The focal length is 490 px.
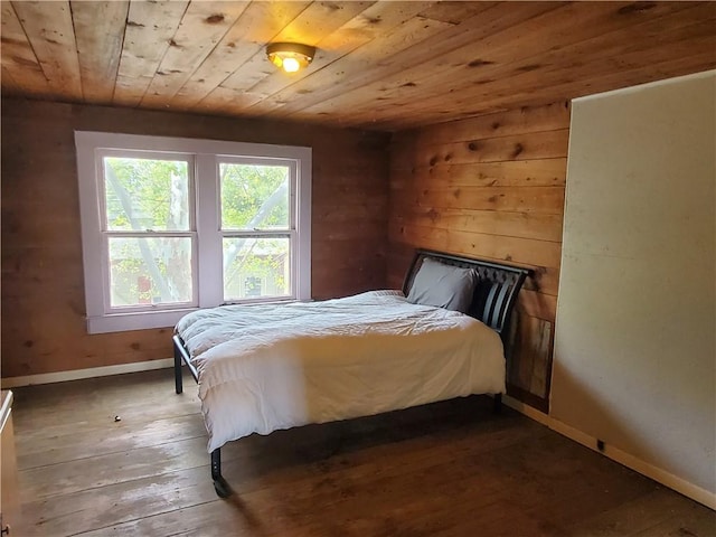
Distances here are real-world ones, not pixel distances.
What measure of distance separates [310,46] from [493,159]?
6.64 feet

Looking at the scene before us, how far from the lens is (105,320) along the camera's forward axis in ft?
12.9

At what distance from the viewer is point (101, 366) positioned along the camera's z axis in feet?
13.2

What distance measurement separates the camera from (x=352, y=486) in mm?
2588

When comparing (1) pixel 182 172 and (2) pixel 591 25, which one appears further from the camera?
(1) pixel 182 172

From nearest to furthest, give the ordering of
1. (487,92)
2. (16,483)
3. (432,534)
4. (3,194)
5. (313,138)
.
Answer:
1. (16,483)
2. (432,534)
3. (487,92)
4. (3,194)
5. (313,138)

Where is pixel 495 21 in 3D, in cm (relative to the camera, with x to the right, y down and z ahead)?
(49, -88, 175)

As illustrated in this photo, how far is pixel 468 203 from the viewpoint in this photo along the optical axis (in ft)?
12.9

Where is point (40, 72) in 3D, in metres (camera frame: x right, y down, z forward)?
(-1.75, -1.08, 2.69)

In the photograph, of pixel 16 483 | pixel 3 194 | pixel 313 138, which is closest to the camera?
pixel 16 483

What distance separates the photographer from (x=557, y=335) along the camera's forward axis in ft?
10.6

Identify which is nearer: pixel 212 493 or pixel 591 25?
pixel 591 25

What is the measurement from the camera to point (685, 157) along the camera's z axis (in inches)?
97.5

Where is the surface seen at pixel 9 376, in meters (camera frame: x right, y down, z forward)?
(-2.65, 0.82, 3.71)

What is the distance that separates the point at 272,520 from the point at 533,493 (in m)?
1.34

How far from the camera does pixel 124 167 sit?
3928 millimetres

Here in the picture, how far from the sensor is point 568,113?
121 inches

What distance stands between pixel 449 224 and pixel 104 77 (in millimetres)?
2704

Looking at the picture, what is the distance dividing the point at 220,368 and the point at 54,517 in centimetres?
98

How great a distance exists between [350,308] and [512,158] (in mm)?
1610

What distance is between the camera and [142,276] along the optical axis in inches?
162

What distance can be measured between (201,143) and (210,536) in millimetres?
2991
